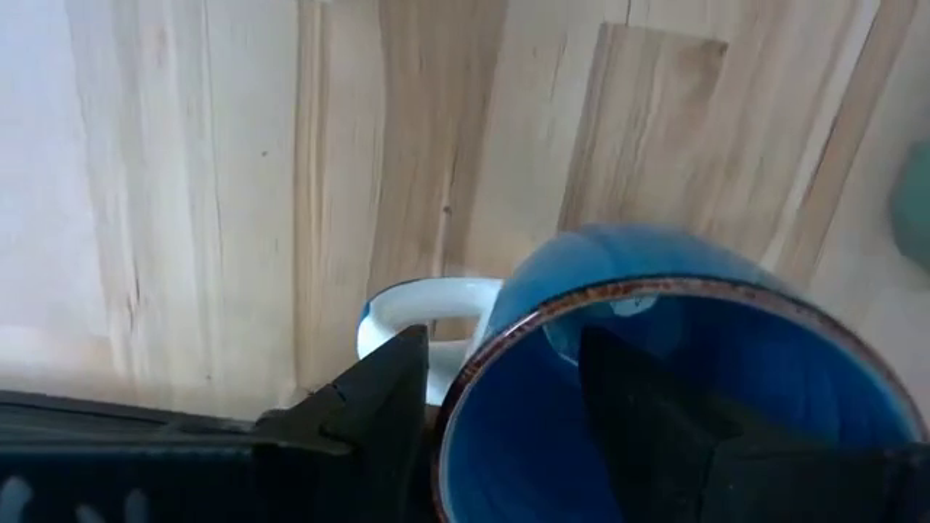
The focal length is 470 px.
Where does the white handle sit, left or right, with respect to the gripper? left
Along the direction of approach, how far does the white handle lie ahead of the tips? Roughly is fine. about 59 millimetres
